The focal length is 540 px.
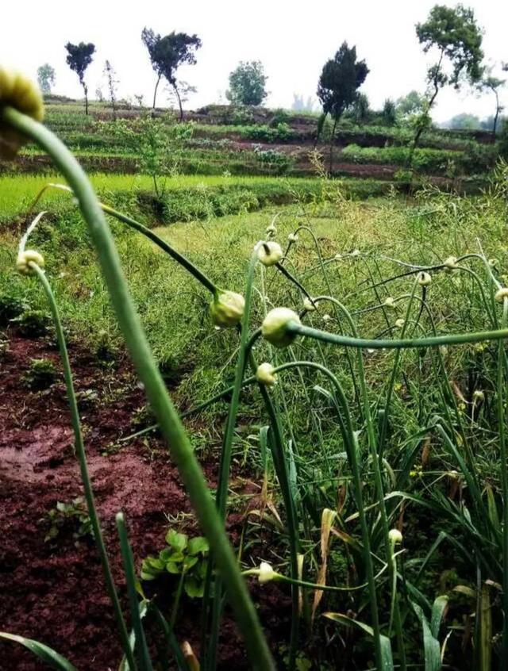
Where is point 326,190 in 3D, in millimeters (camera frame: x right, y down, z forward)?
(296, -590, 2211)

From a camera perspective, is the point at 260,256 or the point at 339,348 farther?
the point at 339,348

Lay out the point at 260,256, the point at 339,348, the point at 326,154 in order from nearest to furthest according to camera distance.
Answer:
the point at 260,256, the point at 339,348, the point at 326,154

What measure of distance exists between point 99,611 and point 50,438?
63 centimetres

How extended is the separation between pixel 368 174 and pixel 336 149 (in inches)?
84.3

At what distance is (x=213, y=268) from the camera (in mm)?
2037

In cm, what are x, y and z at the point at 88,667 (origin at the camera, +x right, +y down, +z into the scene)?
(-21, 41, 68)

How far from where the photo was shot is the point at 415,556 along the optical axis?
2.69 feet

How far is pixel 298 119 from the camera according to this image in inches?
535

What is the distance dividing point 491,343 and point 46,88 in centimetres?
1923

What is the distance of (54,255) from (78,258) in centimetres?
15

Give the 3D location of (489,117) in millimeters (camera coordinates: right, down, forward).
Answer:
(10560, -9776, 24344)

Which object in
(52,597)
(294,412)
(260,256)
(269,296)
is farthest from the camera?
(269,296)

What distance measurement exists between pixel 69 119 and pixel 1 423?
26.3 ft

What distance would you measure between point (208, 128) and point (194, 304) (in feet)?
35.6

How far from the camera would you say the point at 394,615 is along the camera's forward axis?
57cm

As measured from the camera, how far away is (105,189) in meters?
4.87

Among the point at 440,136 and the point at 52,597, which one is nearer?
the point at 52,597

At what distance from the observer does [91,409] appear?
144cm

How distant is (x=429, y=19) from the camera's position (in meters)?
10.9

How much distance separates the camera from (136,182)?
5621 millimetres

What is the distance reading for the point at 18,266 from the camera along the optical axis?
334mm

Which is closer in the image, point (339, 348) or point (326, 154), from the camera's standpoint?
point (339, 348)
